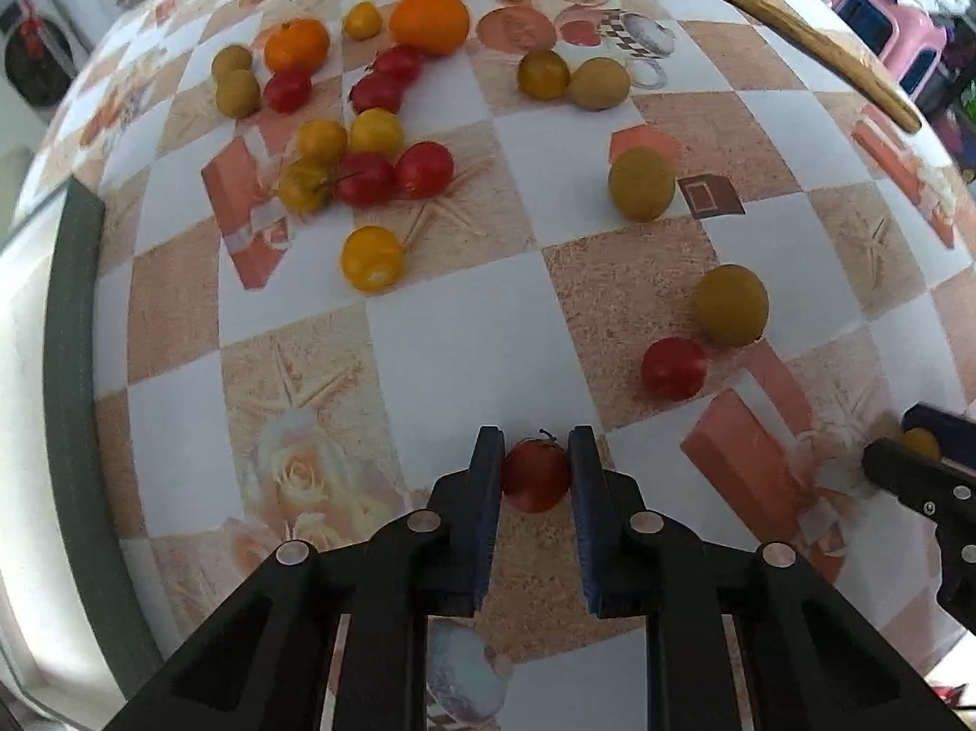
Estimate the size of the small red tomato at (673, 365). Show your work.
Actual span: about 1.9 cm
Opposite edges: (670, 399), (677, 337)
Apparent span = sqrt((677 - 670)^2 + (399 - 337)^2) = 62 px
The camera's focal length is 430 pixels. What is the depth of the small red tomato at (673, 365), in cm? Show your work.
Distance from the camera = focal length * actual span / apparent span = 430 * 1.9 / 62 = 13.2 cm
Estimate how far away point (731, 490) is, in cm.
12.5
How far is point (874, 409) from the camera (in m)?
0.135
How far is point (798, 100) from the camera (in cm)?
18.4
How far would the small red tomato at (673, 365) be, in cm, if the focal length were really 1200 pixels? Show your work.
Distance from the camera = focal length * actual span / apparent span = 1200 * 1.9 / 62 = 36.8 cm
